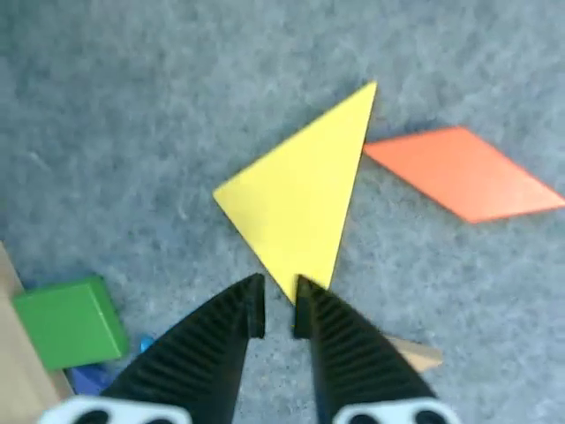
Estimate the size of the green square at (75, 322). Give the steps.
Actual span ≈ 3.7 cm
Endpoints: (28, 334), (115, 314)
Span in pixels = √((115 - 28)² + (334 - 314)²) = 89 px
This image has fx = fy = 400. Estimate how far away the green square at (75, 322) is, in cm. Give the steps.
Depth = focal length × actual span / span in pixels = 400 × 3.7 / 89 = 16.6 cm
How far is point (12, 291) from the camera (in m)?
0.164
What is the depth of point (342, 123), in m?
0.136
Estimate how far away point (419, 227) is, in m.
0.153
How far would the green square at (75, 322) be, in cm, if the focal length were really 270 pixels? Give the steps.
Depth = focal length × actual span / span in pixels = 270 × 3.7 / 89 = 11.2 cm
